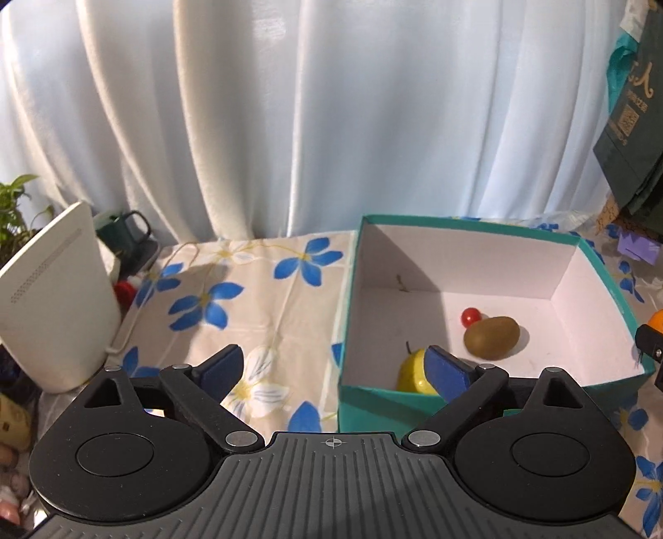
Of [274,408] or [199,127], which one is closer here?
[274,408]

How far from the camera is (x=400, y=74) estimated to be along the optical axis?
0.350m

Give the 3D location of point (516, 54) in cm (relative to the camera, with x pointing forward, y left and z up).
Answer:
(32.3, -28.3, 33.7)

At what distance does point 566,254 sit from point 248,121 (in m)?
0.448

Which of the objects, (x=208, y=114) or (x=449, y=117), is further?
(x=449, y=117)

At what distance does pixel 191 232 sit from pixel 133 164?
0.167 meters

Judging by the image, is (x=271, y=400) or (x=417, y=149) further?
(x=417, y=149)

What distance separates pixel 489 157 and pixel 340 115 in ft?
0.876

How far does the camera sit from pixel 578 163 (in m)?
0.431

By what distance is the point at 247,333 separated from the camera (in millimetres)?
344

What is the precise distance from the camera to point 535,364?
0.288 metres

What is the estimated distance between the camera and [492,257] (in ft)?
1.104

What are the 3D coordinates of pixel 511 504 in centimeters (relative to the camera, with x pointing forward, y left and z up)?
(3.5, -3.0, -3.9)

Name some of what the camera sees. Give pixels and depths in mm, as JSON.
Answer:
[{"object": "small red cherry tomato", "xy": [469, 316], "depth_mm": 324}, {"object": "fuzzy brown kiwi", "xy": [492, 336], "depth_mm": 280}, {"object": "yellow pear", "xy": [413, 370], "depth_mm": 256}]

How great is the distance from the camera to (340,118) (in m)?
0.378

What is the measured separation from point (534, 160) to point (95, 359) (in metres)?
0.742

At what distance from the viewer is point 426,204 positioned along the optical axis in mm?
507

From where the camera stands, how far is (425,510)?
3.8cm
